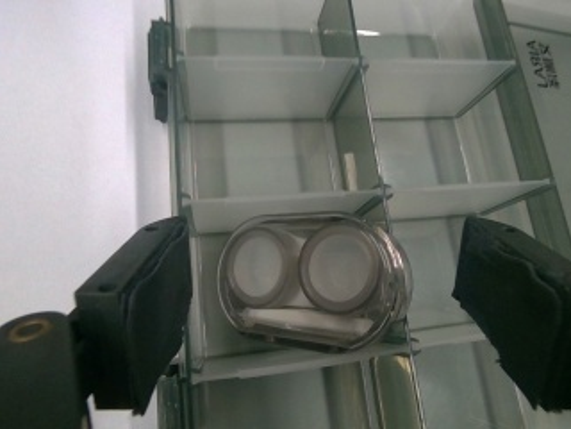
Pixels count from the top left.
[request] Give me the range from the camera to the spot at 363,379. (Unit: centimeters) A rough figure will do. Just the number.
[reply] 15
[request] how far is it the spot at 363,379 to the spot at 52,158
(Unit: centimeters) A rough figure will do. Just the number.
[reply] 15
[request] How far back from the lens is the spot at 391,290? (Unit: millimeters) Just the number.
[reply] 107
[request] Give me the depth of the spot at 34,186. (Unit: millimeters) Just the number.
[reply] 145
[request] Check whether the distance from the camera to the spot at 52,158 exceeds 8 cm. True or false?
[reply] true
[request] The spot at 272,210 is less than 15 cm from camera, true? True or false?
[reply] true
